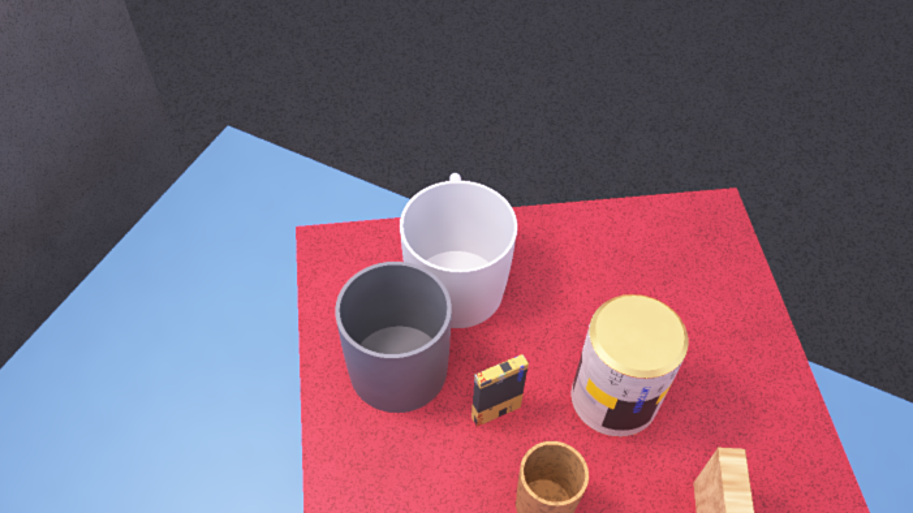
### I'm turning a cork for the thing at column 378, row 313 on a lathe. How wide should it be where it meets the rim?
0.08 meters

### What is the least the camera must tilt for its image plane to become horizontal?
37 deg

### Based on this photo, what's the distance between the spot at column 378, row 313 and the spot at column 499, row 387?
0.13 meters

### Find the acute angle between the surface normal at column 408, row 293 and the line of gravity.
89 deg

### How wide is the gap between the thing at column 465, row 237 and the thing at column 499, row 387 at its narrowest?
0.08 meters

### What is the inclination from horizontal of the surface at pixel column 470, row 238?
85 deg

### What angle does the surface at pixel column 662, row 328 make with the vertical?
90 deg

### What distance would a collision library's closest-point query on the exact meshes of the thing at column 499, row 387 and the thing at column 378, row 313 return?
0.03 meters

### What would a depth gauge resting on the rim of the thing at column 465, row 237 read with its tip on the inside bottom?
0.09 meters

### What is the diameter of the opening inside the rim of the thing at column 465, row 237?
0.09 meters

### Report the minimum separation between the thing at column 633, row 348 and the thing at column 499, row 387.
0.04 meters

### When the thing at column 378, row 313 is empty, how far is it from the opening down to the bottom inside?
0.09 meters

